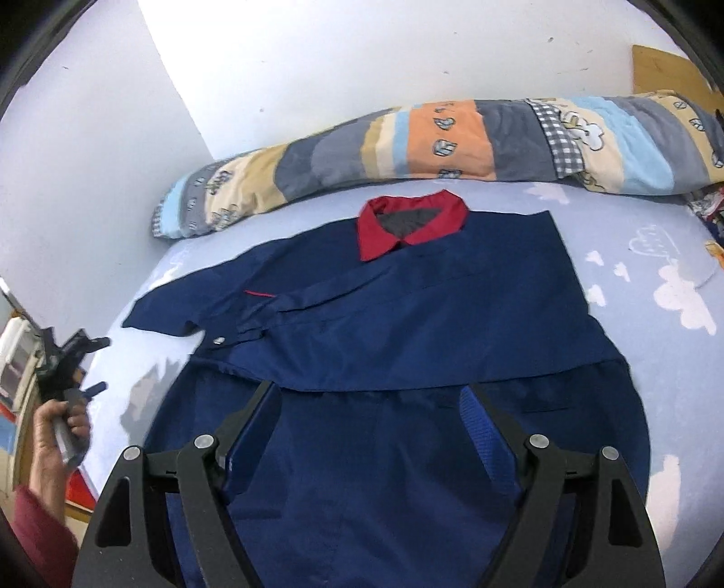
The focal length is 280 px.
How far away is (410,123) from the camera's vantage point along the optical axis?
0.469 meters

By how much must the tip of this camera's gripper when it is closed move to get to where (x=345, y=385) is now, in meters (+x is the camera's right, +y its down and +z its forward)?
(-0.022, 0.036, 0.131)

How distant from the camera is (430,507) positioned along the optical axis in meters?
0.159

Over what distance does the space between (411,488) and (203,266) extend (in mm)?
645

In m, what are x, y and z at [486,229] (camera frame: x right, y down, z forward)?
(0.162, -0.108, 0.343)

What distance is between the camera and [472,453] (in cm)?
18.1

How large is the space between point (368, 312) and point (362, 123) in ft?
1.554

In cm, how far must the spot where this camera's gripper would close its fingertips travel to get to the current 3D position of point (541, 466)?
8.7

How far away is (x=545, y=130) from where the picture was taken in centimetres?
34.2

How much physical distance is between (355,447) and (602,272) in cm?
34.6

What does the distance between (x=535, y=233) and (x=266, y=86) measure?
42.78 inches

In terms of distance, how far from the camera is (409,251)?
0.357m

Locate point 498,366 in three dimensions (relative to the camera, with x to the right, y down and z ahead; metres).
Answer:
(0.115, 0.050, 0.223)

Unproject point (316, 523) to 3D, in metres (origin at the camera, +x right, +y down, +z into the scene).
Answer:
(-0.040, 0.170, 0.170)

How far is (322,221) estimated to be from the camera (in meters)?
0.524

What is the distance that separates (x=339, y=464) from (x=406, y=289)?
0.202 m

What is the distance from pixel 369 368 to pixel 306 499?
13.7cm

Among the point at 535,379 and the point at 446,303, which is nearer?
the point at 535,379

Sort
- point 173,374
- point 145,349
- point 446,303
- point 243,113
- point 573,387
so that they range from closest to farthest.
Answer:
point 573,387 → point 446,303 → point 173,374 → point 145,349 → point 243,113

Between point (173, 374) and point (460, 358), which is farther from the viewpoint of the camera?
point (173, 374)

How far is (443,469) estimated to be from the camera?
0.179 metres

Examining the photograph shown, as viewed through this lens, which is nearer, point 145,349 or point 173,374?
point 173,374

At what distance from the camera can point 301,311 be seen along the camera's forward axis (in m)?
0.353

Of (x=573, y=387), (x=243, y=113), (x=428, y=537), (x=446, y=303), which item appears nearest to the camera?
(x=428, y=537)

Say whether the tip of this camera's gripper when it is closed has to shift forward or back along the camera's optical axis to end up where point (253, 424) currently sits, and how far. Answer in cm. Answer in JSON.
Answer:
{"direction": "back", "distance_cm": 4.7}

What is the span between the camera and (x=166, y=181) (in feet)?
2.669

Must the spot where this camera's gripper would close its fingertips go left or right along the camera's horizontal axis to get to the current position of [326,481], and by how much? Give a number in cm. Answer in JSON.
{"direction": "left", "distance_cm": 3.4}
